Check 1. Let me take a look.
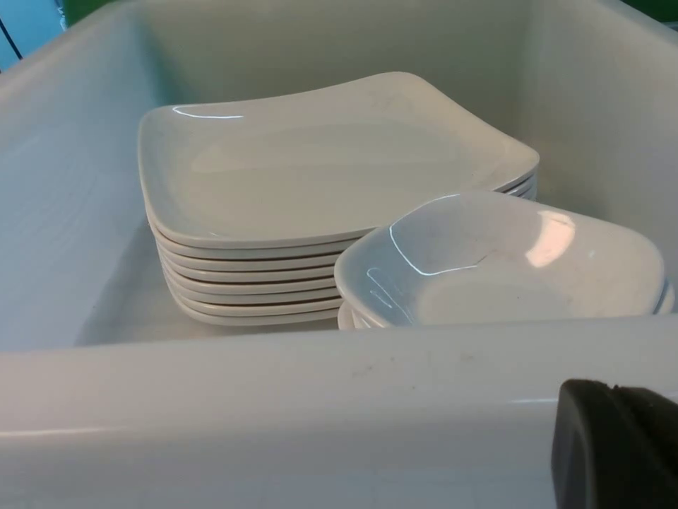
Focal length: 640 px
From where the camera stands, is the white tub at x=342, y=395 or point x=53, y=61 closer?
white tub at x=342, y=395
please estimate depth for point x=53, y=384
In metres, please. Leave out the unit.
0.140
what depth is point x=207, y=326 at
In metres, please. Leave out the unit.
0.384
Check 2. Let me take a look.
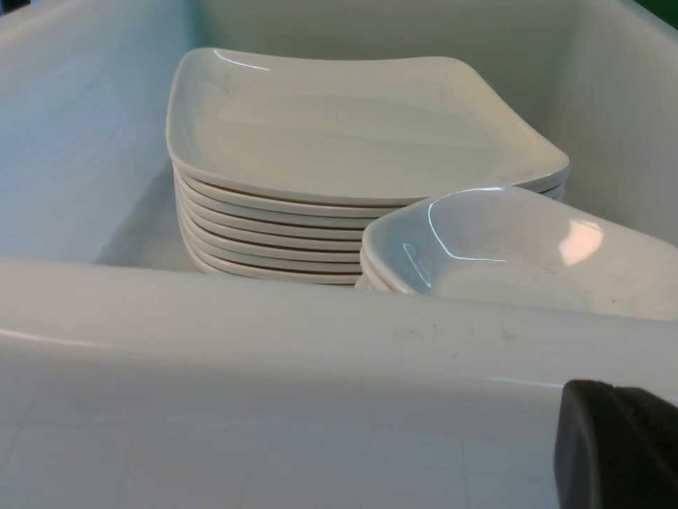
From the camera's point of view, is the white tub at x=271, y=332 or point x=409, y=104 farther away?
point x=409, y=104
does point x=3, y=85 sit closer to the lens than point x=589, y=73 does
yes
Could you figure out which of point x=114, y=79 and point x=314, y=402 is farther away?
point x=114, y=79
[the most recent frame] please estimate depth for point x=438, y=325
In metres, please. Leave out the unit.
0.135
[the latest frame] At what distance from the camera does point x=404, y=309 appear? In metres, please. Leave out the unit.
0.138
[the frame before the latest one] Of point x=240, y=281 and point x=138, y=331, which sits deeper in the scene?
point x=138, y=331
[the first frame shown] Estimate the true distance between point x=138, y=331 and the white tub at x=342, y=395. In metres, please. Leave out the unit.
0.289
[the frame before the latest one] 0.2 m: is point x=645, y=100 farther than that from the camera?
yes
